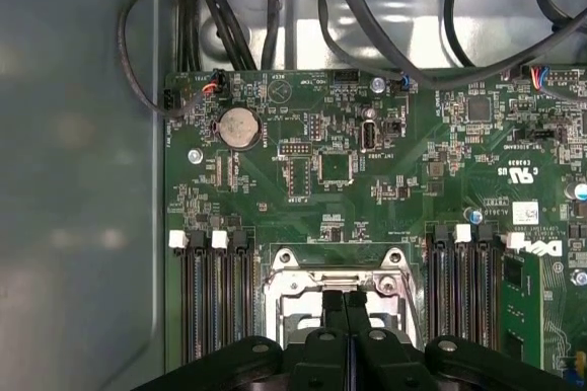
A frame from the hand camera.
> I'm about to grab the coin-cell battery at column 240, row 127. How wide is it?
0.022m or so.
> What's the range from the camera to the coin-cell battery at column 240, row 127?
Somewhere near 0.202m.
